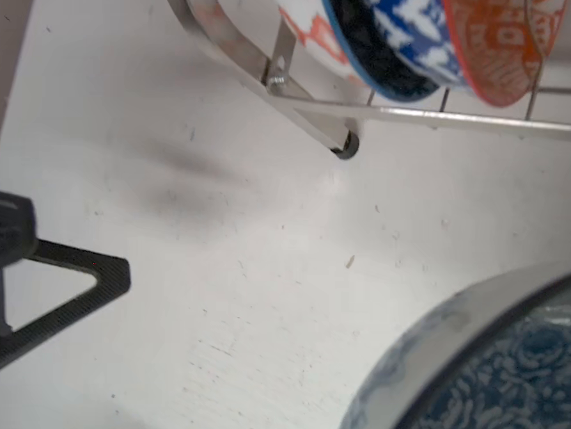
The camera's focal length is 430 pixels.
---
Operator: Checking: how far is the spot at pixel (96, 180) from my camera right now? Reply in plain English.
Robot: About 38.6 centimeters from the camera.
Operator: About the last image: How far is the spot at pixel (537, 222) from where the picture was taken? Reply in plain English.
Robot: About 19.2 centimeters.
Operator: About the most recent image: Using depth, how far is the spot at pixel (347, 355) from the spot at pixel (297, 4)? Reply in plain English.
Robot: Around 17.1 centimeters.
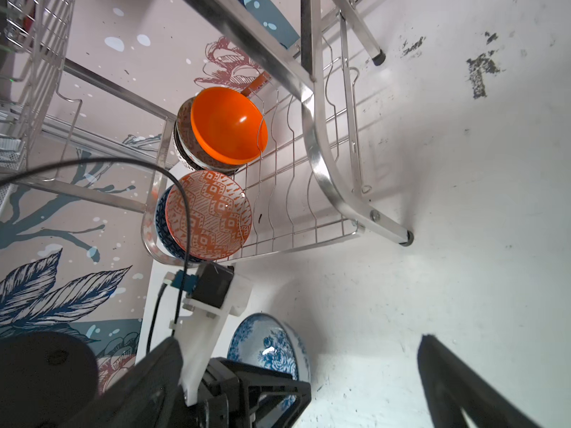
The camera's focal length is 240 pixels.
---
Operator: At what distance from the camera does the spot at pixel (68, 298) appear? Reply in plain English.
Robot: Roughly 65.0 centimeters.
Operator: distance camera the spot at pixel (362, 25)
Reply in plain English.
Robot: It's 26.7 centimeters away.
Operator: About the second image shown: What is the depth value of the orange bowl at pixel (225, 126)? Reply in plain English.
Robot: Its depth is about 36.6 centimeters.
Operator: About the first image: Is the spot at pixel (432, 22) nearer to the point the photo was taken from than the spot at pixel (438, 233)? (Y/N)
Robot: Y.
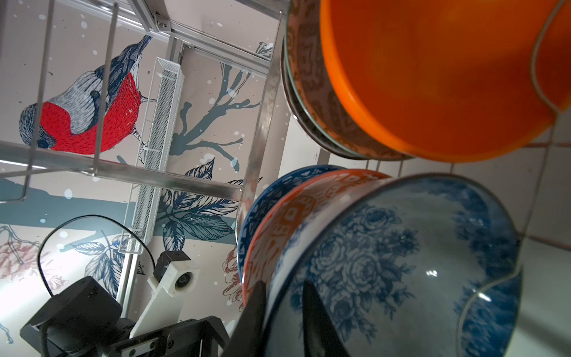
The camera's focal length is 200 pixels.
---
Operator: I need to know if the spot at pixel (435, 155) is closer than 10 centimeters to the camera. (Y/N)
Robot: Y.
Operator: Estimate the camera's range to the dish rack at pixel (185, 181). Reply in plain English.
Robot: It's roughly 16.8 centimeters from the lens.
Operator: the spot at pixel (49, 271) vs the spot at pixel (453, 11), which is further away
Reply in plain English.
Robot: The spot at pixel (49, 271) is the more distant one.
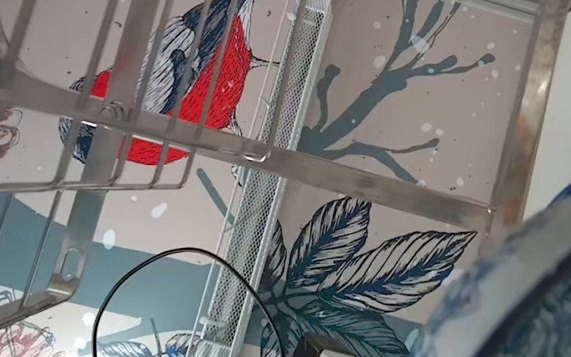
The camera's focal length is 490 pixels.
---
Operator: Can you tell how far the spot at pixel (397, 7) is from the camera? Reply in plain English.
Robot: 68.9 centimeters.
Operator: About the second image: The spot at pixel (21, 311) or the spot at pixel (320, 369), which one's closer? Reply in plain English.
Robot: The spot at pixel (320, 369) is nearer.
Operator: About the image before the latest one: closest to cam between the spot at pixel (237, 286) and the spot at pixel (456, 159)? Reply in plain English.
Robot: The closer one is the spot at pixel (456, 159).
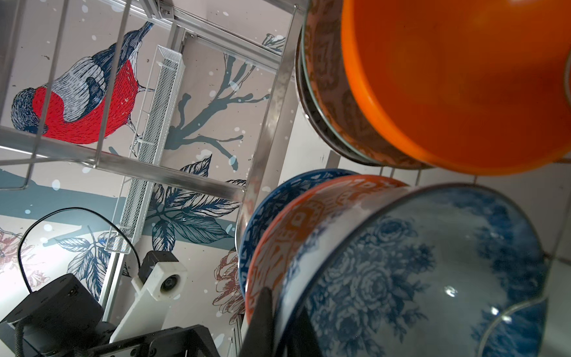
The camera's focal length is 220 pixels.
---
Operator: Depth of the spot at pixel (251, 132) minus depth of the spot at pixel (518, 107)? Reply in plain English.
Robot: By about 57.0 centimeters.
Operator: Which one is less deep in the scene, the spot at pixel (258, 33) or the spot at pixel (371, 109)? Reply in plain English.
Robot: That would be the spot at pixel (371, 109).
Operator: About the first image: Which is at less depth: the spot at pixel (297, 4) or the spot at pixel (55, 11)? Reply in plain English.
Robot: The spot at pixel (297, 4) sits closer.
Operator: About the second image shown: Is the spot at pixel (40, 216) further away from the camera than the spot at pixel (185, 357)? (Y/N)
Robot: Y.
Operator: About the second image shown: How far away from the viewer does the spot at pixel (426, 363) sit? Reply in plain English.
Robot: Its depth is about 8.6 centimeters.
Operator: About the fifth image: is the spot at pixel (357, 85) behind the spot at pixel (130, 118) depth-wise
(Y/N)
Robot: N.
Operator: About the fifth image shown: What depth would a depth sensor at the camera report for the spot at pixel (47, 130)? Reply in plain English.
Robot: 51.8 centimeters.
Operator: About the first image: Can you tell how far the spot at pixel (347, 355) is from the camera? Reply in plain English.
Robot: I'd estimate 23.5 centimeters.
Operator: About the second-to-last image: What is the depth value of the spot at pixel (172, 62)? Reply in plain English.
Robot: Depth: 74.5 centimeters.
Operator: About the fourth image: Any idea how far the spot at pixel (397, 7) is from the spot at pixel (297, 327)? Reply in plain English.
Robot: They're about 45.3 centimeters apart.
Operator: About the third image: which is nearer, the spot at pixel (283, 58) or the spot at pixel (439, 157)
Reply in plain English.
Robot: The spot at pixel (439, 157) is nearer.
